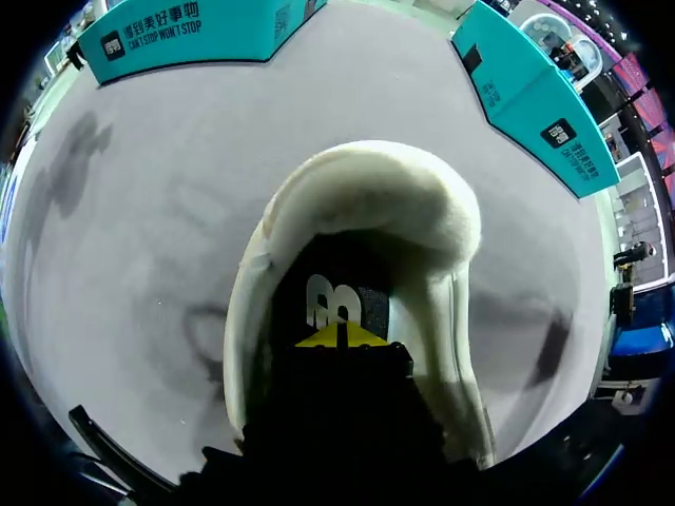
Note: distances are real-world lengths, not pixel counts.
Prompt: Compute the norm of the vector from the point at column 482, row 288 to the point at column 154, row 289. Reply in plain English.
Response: Looks like 26.8 cm.

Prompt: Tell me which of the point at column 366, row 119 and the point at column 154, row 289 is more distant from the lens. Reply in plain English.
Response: The point at column 366, row 119, I'd say.

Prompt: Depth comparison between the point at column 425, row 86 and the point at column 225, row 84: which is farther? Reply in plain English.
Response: The point at column 425, row 86 is further away.

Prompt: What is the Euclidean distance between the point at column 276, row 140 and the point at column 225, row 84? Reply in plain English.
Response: Around 10.5 cm.

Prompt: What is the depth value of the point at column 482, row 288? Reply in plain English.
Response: Approximately 17.0 cm.

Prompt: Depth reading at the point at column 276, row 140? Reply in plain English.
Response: I'd say 16.0 cm.

